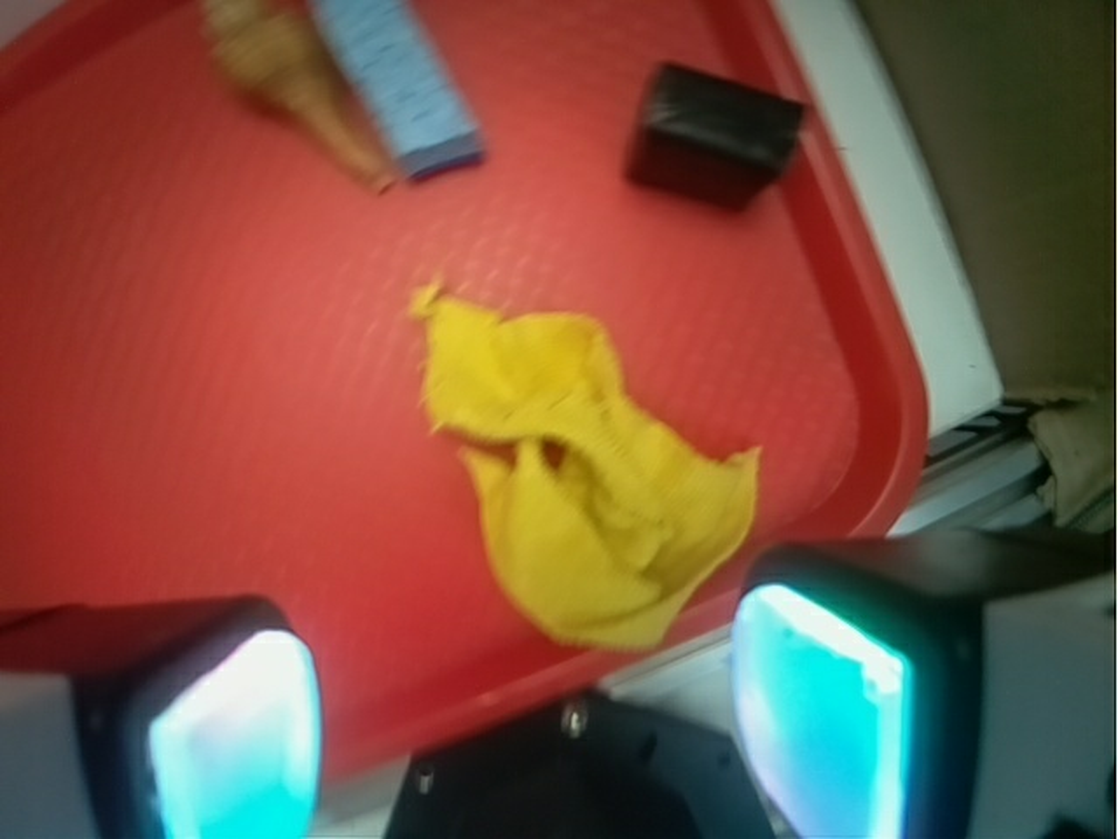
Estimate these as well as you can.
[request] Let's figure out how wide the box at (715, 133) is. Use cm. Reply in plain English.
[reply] The box at (715, 133) has a width of 4.8cm.
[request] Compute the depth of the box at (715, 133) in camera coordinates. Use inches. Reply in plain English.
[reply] From where the picture was taken, the box at (715, 133) is about 6.6in away.
